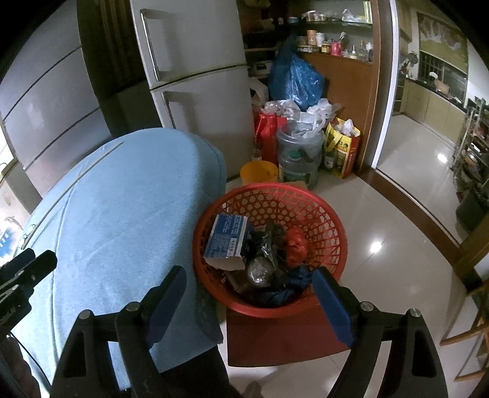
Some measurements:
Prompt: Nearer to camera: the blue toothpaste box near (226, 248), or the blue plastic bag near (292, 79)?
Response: the blue toothpaste box

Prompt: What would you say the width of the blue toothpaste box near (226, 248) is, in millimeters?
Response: approximately 62 millimeters

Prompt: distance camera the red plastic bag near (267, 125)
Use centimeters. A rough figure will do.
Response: approximately 101 centimeters

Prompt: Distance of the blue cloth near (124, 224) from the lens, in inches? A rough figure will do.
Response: approximately 10 inches

